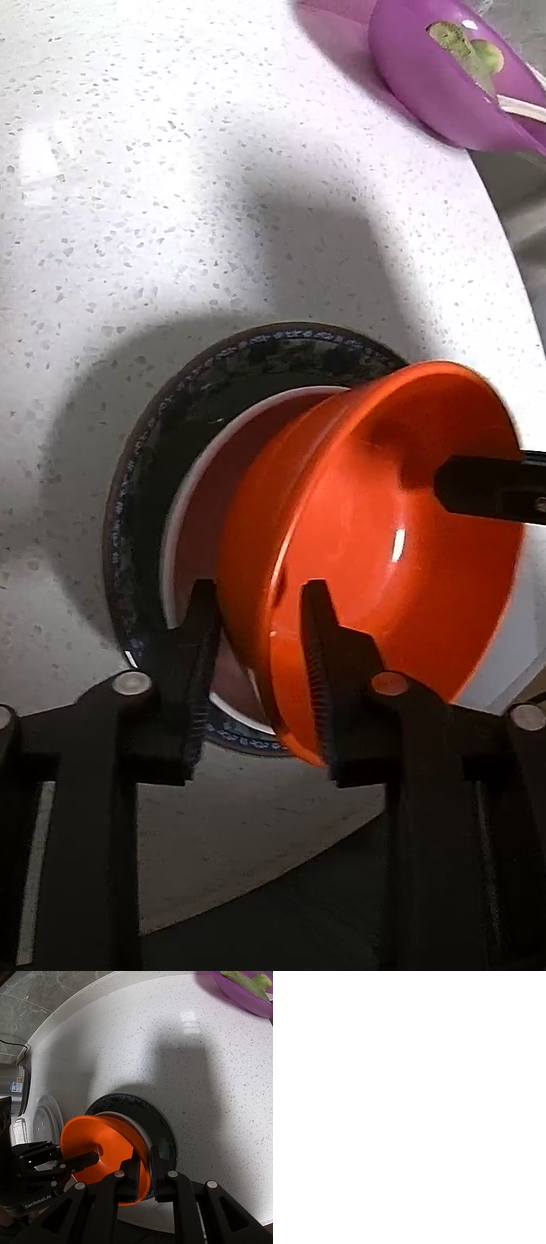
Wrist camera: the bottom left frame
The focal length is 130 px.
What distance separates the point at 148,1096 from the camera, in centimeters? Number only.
18.3
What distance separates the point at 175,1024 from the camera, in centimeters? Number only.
16.8
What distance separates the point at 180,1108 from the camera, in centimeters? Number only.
16.4
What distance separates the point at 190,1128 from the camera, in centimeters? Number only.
15.7
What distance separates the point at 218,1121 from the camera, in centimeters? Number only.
14.1
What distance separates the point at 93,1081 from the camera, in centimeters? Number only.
23.4
